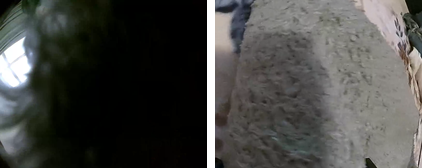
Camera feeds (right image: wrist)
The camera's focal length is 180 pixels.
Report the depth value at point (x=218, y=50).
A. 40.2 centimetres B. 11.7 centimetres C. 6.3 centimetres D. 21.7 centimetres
B
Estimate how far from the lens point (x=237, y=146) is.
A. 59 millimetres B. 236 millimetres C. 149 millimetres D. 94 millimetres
D
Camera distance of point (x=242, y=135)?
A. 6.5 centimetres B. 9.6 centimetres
B
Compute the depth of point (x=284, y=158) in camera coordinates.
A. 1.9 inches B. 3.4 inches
B
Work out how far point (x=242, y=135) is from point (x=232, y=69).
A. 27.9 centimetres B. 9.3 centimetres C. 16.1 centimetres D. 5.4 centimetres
D
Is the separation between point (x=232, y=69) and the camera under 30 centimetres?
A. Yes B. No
A
